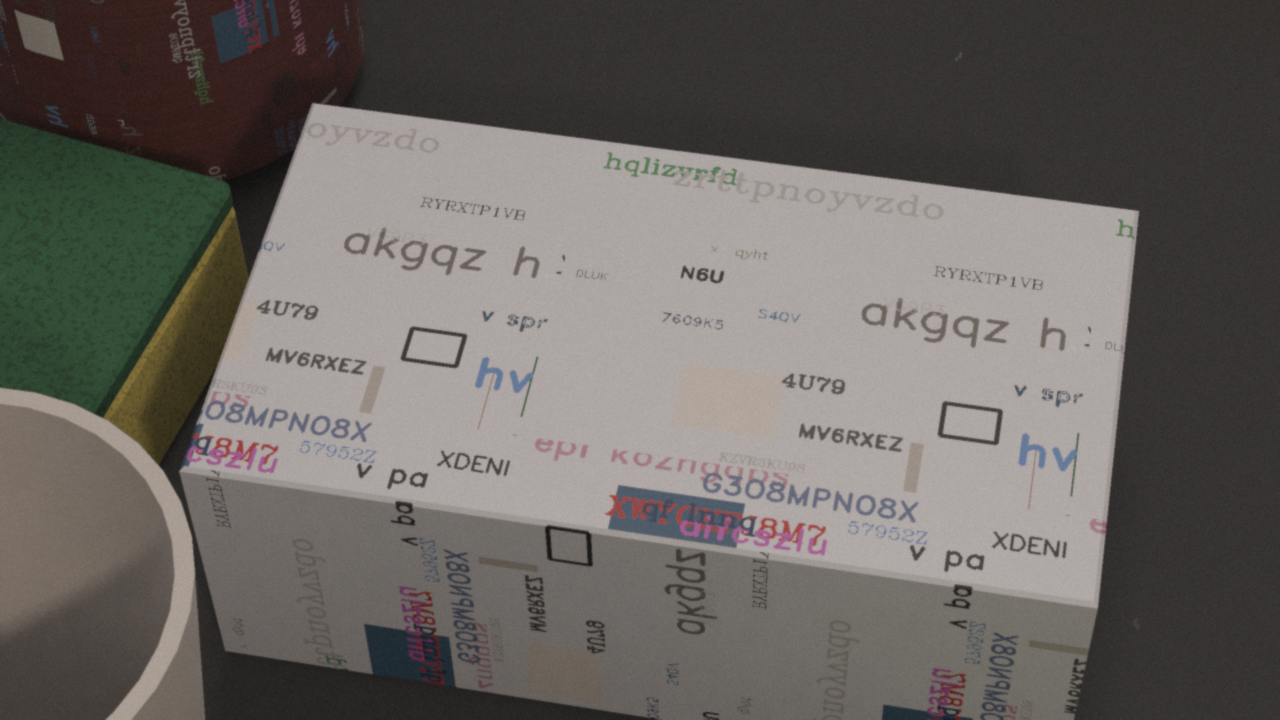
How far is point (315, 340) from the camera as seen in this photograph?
19.73 inches

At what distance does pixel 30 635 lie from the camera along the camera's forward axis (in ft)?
1.55

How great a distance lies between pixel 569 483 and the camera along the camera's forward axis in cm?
48.0

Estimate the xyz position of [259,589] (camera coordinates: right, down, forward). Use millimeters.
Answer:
(-71, 43, 511)

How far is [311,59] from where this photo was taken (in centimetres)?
59.3

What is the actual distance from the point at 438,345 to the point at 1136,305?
0.17 meters

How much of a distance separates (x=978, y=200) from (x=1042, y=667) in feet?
0.31

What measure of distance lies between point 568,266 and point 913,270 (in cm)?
6.5

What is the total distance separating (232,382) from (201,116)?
0.11m

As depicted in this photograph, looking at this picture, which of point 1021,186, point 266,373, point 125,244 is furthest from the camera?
point 1021,186

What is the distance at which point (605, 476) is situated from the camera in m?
0.48

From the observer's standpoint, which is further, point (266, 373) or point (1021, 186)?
point (1021, 186)

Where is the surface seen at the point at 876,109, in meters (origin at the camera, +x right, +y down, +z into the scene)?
(0.054, -0.057, 0.619)

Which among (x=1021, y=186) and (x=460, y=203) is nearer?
(x=460, y=203)

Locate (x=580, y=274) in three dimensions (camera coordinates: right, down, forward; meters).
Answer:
(-0.011, -0.016, 0.510)

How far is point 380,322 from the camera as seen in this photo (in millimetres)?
503

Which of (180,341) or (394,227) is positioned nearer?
(394,227)

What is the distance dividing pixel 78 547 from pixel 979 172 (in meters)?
0.24

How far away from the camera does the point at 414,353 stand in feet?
1.64

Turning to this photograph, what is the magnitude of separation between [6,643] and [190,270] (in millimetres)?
101

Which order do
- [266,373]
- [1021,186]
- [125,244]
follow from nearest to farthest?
1. [266,373]
2. [125,244]
3. [1021,186]

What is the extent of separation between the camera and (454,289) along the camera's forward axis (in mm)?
508

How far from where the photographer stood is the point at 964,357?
1.628 feet
